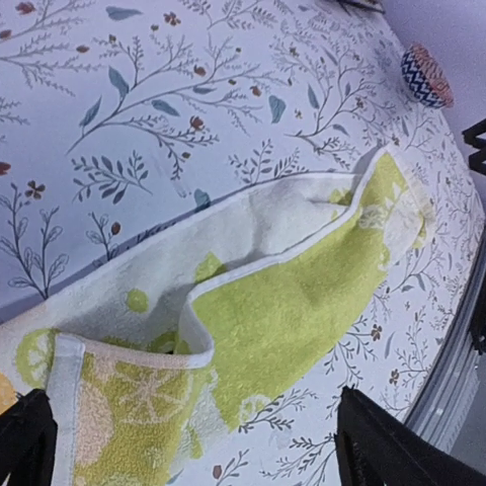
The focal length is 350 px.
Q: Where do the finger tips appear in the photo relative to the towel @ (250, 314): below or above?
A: Below
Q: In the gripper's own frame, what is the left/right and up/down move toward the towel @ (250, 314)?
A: Right 3.7 cm; down 5.8 cm
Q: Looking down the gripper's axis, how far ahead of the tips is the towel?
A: 12.2 cm
